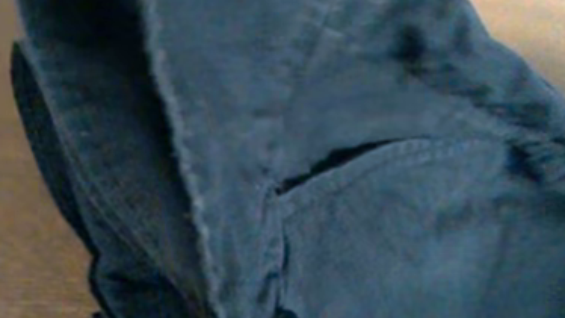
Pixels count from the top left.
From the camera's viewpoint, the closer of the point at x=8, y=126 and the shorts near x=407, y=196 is the point at x=8, y=126.
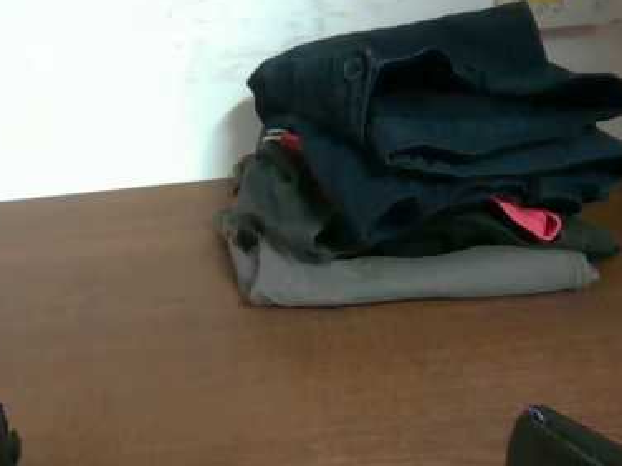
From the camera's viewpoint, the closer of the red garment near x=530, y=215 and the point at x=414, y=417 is the point at x=414, y=417.
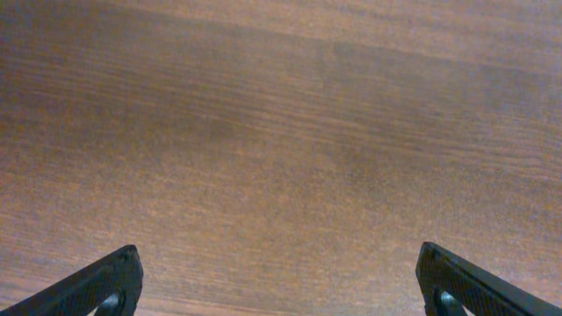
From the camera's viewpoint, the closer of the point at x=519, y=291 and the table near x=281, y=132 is the point at x=519, y=291.
